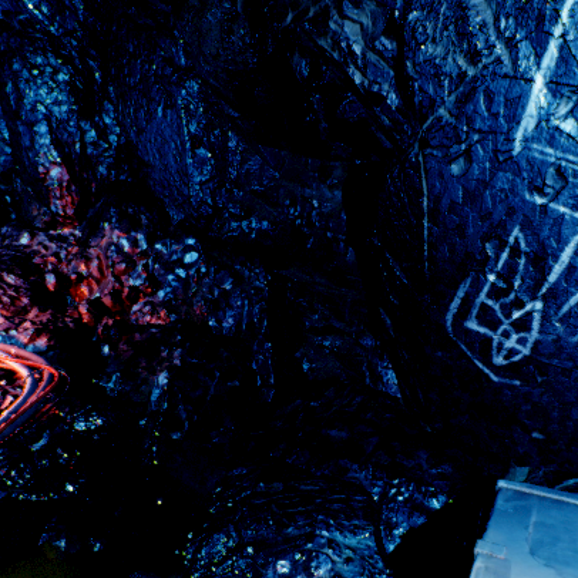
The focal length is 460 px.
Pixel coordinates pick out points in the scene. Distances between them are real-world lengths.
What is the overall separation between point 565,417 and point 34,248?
221 inches

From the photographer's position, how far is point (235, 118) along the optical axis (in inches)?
164

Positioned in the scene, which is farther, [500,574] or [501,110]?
[501,110]

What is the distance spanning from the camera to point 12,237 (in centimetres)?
572

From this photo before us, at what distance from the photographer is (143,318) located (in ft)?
15.5

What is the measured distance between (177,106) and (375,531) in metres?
3.93

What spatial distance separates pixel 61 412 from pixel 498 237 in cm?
320

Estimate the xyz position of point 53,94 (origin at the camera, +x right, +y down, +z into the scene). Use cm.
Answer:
(-238, -194, 527)

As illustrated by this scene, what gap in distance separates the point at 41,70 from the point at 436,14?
442cm

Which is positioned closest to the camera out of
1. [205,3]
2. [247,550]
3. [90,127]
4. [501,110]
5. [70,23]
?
[501,110]

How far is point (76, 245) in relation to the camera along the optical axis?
559cm

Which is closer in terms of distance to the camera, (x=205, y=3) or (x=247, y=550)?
(x=247, y=550)

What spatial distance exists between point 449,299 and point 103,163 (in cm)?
442

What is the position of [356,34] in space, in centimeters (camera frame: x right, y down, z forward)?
(36, -126, 244)

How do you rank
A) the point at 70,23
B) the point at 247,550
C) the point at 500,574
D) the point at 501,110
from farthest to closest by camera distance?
the point at 70,23 > the point at 247,550 > the point at 501,110 > the point at 500,574

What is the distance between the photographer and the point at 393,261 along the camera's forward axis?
3.06m

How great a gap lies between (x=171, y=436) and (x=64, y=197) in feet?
11.3

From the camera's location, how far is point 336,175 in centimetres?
387

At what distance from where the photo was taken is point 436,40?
216 cm

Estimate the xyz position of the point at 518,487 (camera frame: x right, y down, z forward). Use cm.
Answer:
(128, 111, 230)

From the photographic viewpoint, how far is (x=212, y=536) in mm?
2576

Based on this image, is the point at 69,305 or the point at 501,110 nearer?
the point at 501,110

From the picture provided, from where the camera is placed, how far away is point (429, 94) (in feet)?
7.49
